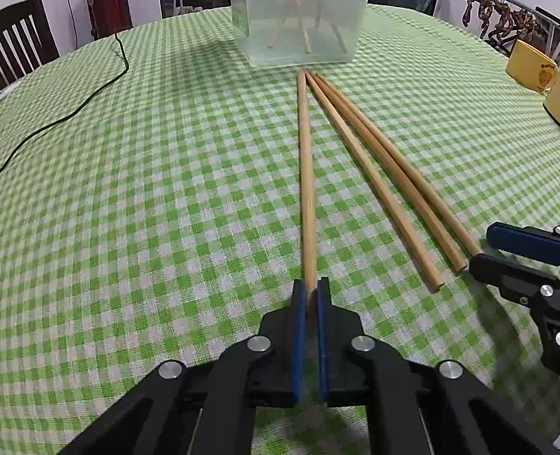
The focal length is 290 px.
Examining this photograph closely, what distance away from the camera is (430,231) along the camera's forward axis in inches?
5.96

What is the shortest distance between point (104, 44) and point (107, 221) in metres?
0.481

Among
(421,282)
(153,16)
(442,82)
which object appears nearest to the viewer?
(421,282)

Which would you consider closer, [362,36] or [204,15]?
[362,36]

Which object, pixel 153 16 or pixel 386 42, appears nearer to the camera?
pixel 386 42

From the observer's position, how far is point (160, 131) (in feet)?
0.674

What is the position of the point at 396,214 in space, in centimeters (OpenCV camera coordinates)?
(6.7, -0.7, 15.5)

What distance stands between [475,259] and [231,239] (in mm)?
133

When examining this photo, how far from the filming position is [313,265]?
0.137 m

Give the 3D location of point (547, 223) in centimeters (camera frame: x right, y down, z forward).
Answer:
(21.2, -0.1, 15.3)

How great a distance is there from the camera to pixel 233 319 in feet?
0.409

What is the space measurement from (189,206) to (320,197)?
0.254 feet

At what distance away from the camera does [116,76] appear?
0.275m

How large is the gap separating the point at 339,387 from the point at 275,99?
0.225m

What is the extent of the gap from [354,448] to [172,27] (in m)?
0.598

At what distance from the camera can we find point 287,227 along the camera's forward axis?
0.154m

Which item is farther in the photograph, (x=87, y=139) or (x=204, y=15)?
(x=204, y=15)

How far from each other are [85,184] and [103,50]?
15.22 inches

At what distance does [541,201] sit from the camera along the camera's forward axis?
0.546 feet

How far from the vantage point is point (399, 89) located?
0.827 ft

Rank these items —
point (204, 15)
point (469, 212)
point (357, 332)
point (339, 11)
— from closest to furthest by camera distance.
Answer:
1. point (357, 332)
2. point (469, 212)
3. point (339, 11)
4. point (204, 15)

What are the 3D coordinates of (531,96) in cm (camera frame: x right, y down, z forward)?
(42.0, -22.3, 30.2)

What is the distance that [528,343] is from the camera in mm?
105
